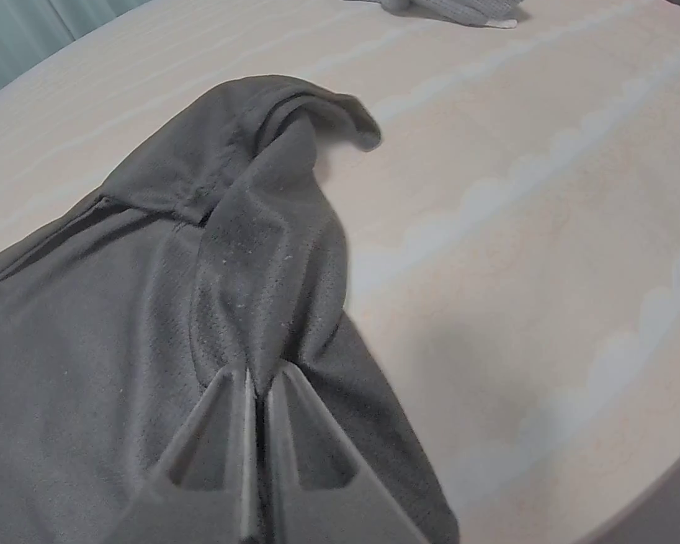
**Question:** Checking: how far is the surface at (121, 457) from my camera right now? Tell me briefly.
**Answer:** The z-distance from the camera to the surface at (121, 457) is 86mm.

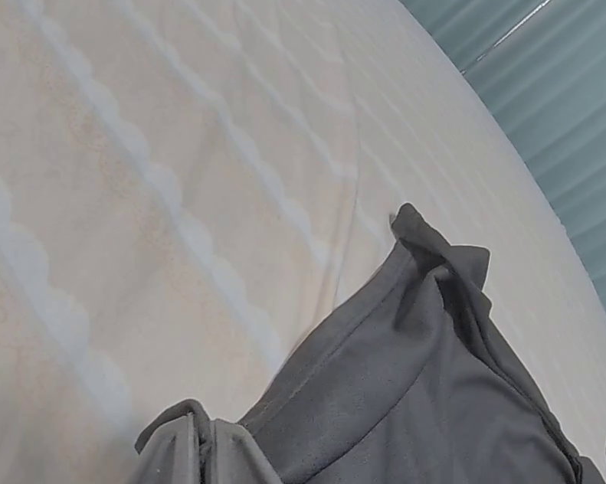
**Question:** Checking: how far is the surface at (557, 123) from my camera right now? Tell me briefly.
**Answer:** The z-distance from the camera to the surface at (557, 123) is 1365mm.

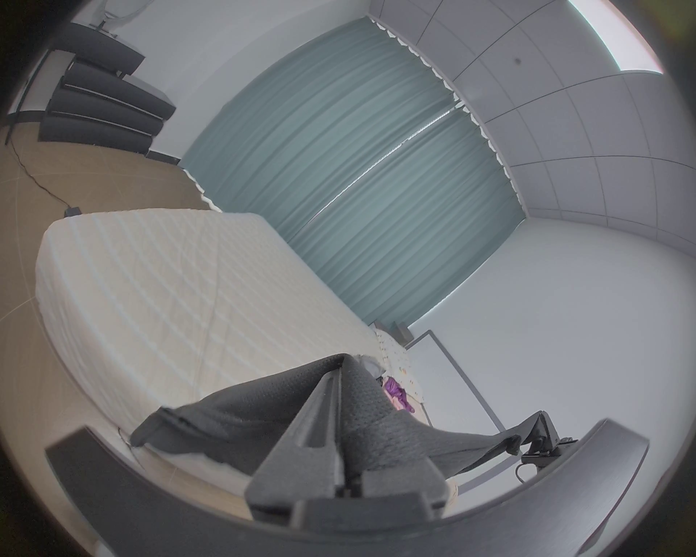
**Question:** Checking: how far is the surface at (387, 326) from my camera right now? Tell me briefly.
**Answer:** The z-distance from the camera to the surface at (387, 326) is 2219mm.

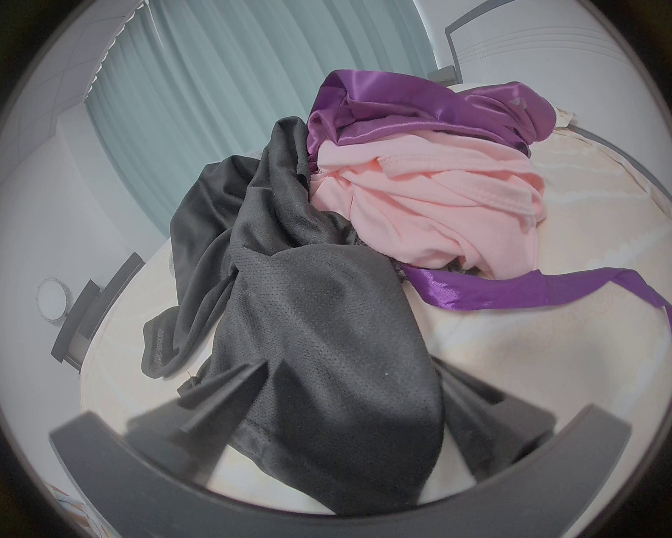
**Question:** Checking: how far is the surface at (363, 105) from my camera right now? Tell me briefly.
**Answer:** The z-distance from the camera to the surface at (363, 105) is 106mm.

